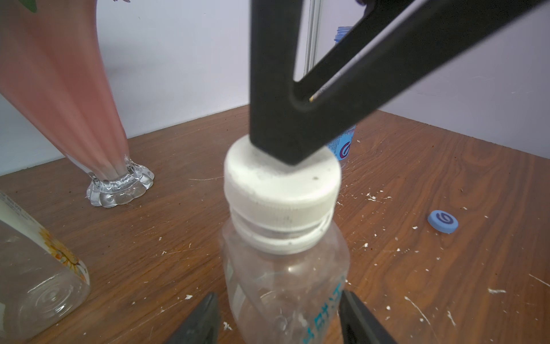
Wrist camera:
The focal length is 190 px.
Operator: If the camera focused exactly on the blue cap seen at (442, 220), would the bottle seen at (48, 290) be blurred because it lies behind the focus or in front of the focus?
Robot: in front of the focus
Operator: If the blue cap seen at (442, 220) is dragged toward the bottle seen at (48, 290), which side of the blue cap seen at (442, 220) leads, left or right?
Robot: left
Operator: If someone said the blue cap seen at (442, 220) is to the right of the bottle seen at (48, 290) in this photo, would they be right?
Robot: yes
